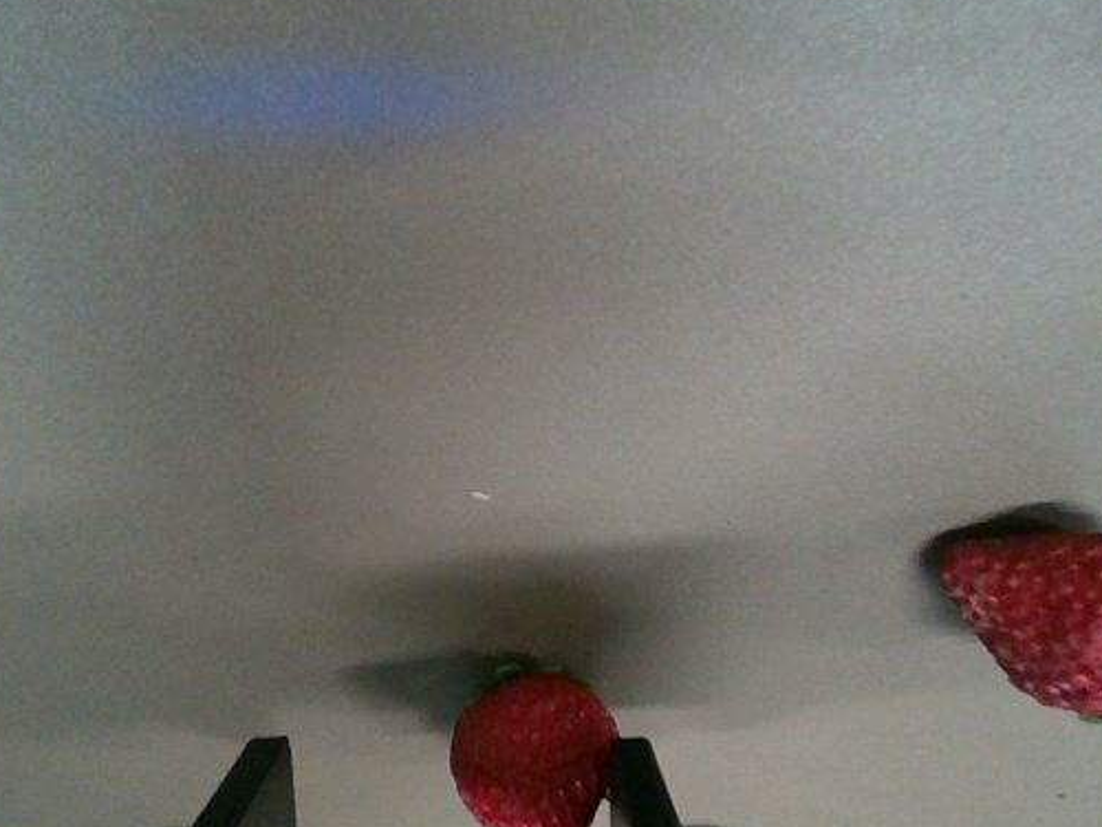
(1) How much distance separates the camera from the small red strawberry at (534,768)?
1. 10.3 inches
2. 33.2 inches
3. 18.5 inches
4. 5.8 inches
Solution: 4. 5.8 inches
(2) Can you estimate how wide the small red strawberry at (534,768) actually is?
1. 0.3 inches
2. 1.2 inches
3. 0.6 inches
Solution: 2. 1.2 inches
